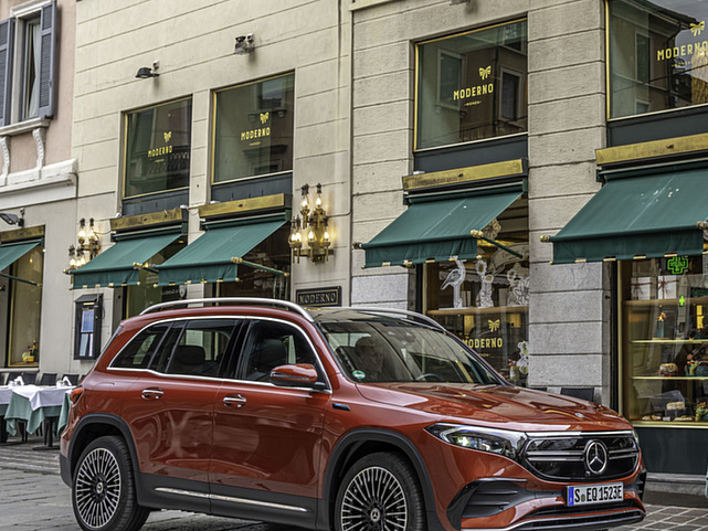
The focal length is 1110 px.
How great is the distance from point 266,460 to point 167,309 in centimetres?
203

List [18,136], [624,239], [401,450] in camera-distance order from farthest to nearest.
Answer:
1. [18,136]
2. [624,239]
3. [401,450]

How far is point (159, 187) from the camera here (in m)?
19.5

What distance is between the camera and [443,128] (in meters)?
15.2

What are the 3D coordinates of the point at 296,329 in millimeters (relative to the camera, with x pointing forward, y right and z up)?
(8007, -413, -463)

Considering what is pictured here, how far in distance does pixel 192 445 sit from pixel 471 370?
2148mm

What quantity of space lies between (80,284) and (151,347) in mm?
10498

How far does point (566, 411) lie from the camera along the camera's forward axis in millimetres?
7244

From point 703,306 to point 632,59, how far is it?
10.3ft

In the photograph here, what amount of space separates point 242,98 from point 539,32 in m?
6.03

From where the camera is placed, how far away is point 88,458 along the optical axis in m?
8.99

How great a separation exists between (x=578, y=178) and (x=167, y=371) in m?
6.35

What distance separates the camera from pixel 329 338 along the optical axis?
7.86 m

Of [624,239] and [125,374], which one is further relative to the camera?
[624,239]

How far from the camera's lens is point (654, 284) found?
497 inches

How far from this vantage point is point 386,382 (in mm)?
7580

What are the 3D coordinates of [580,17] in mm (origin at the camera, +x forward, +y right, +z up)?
(13426, 2748, 3012)

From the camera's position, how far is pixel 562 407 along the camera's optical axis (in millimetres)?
7347

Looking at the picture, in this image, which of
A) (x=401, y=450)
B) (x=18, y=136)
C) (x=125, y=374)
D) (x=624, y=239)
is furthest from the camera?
(x=18, y=136)

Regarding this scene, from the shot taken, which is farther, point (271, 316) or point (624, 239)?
point (624, 239)

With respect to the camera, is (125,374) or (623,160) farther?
(623,160)

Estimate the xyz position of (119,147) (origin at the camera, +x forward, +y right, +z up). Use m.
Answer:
(20.26, -4.18, 2.11)

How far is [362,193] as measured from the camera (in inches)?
621
